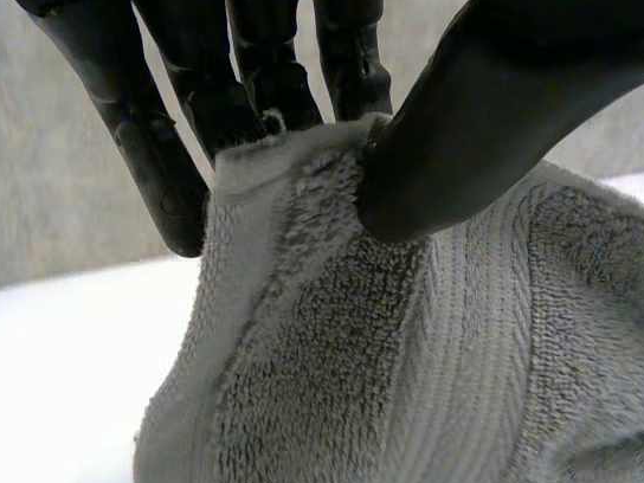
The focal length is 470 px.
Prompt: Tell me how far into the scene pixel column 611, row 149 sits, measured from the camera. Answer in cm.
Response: The depth is 82.5 cm.

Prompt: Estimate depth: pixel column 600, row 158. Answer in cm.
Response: Close to 82.2 cm.

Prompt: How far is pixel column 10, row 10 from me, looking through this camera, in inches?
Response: About 21.2 in.

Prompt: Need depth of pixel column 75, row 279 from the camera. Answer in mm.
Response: Estimated at 598 mm.

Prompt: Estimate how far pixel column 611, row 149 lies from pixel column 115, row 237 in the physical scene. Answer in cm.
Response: The distance is about 83.9 cm.

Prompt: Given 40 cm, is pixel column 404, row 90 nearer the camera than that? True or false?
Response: False.

